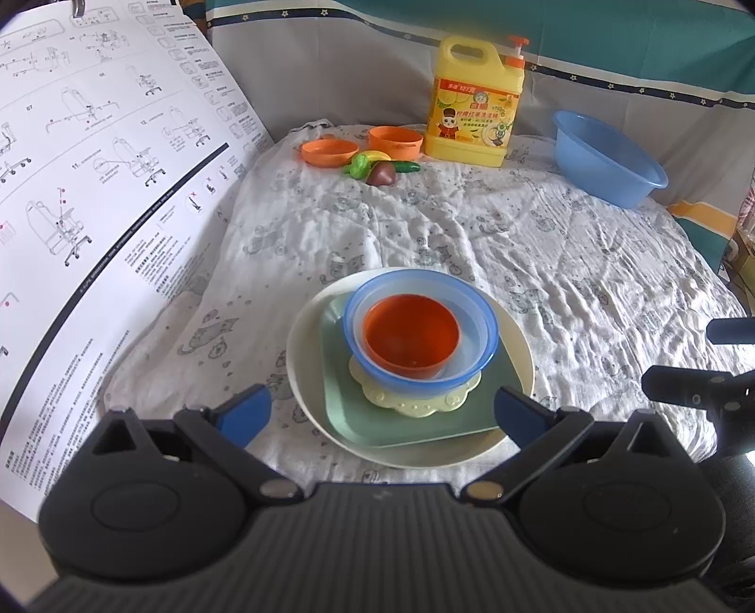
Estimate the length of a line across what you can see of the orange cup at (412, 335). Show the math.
Actual size ≈ 6.4 cm
Edge pixels: (372, 307), (447, 359)
Size in pixels = √((447 − 372)² + (359 − 307)²) = 91 px
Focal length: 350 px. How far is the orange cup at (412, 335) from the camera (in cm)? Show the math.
Depth = focal length × actual size / size in pixels = 350 × 6.4 / 91 = 24.6 cm
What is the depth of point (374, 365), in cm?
21.0
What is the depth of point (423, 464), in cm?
19.8
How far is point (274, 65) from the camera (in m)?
0.596
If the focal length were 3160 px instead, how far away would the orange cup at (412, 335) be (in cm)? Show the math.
Depth = focal length × actual size / size in pixels = 3160 × 6.4 / 91 = 222.2 cm
